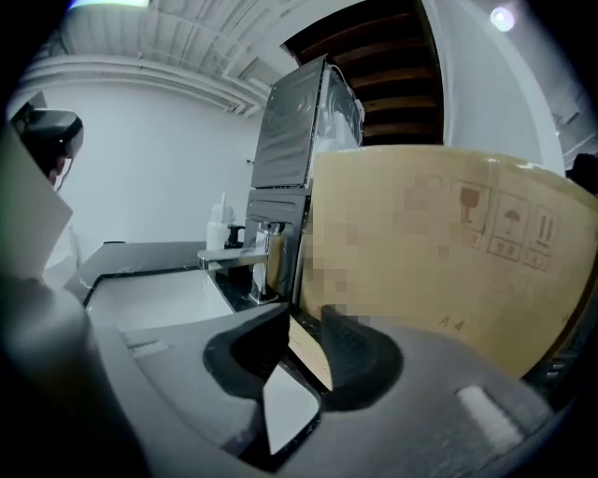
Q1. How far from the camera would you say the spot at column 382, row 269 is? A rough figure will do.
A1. 18 centimeters

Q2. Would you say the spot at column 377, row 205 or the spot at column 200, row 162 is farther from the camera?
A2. The spot at column 200, row 162

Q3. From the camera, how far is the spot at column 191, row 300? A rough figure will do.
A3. 32 centimeters

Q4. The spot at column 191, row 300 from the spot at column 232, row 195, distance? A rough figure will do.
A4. 231 centimeters

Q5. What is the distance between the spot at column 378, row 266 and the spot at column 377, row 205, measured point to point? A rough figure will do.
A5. 8 centimeters

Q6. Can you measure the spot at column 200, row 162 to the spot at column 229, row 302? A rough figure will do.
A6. 242 centimeters

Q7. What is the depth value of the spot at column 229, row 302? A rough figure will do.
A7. 26 centimeters

